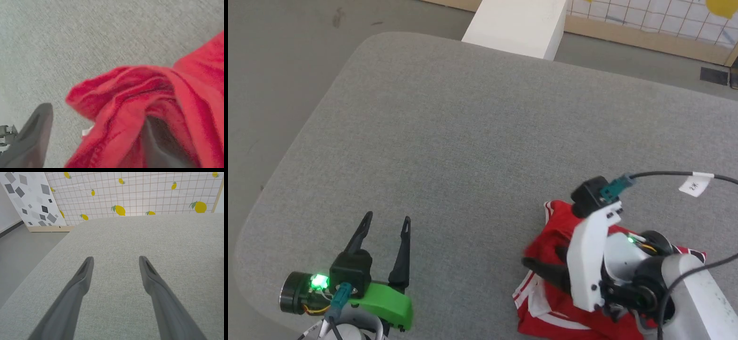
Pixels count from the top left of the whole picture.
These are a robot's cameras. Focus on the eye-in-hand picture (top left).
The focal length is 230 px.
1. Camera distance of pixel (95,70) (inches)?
Estimated at 7.4 in.
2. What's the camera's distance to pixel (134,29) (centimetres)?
Close to 17.7 cm.
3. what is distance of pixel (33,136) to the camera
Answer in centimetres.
About 7.9 cm.
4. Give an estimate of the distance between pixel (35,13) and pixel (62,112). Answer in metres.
Looks like 0.106 m.
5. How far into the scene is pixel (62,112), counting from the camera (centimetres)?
Maybe 20.1 cm.
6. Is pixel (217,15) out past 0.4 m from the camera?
No.
